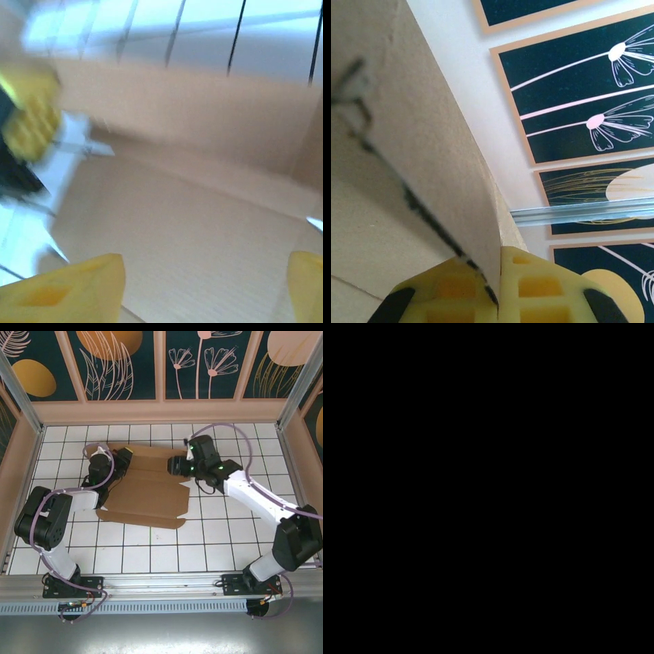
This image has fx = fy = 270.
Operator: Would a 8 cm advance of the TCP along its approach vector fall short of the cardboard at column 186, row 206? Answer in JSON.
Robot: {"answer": true}
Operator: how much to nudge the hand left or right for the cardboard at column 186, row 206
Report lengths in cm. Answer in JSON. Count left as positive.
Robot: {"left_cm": 1.8}
